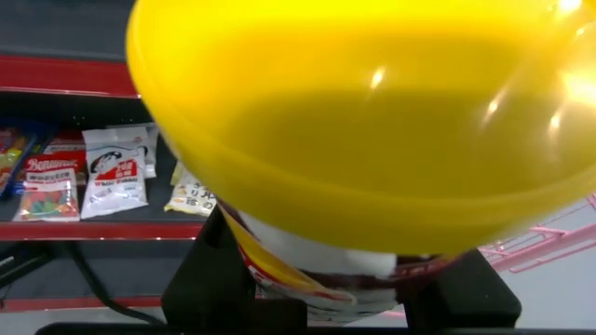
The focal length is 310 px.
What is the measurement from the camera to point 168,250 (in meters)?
1.037

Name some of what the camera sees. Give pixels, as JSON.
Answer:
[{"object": "yellow lid", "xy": [354, 111]}]

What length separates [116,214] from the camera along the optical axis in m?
0.684

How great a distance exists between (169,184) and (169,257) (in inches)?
15.76

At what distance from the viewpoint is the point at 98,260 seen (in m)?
0.997

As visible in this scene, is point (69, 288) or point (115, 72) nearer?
point (115, 72)

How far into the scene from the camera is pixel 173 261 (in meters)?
1.017

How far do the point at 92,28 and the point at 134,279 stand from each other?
32.51 inches

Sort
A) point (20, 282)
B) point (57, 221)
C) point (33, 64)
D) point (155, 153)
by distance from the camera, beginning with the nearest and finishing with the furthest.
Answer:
point (33, 64), point (57, 221), point (155, 153), point (20, 282)

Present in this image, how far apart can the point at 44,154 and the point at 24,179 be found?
0.214 ft

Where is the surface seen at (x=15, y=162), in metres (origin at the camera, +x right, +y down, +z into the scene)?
(-0.646, -0.016, 0.707)

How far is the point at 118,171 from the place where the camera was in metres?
0.706

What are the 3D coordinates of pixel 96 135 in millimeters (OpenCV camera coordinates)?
(-483, -82, 739)

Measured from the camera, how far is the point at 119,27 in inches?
16.29

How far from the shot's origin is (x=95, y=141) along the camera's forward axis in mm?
733

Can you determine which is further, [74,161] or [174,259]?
[174,259]

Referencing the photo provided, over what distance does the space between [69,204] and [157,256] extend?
0.413 meters

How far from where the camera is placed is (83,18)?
1.392ft
